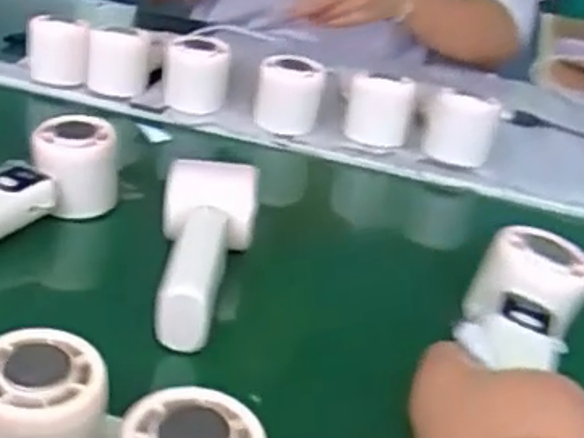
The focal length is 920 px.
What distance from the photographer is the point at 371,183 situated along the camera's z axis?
802mm

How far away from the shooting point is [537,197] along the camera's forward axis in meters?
0.763

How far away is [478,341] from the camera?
0.456 metres

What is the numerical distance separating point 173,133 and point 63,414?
0.474m

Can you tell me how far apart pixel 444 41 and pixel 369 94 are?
0.349 meters

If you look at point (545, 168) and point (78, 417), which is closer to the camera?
point (78, 417)

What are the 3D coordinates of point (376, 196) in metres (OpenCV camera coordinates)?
(0.071, -0.019, 0.810)

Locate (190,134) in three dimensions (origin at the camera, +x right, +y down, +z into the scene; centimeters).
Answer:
(-8.9, -7.3, 80.1)

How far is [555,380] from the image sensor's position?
0.424 metres

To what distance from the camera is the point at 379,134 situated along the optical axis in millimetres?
796

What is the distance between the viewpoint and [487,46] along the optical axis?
1.109 m

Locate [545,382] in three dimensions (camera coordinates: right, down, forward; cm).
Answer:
(11.1, 7.2, 42.1)

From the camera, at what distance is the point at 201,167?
0.601m

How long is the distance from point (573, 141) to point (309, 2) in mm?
281

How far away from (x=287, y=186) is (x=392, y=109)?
115 mm

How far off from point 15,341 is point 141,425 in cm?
7.1

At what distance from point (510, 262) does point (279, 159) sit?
31.8 cm

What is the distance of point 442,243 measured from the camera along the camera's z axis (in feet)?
2.685

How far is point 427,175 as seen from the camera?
0.782 meters
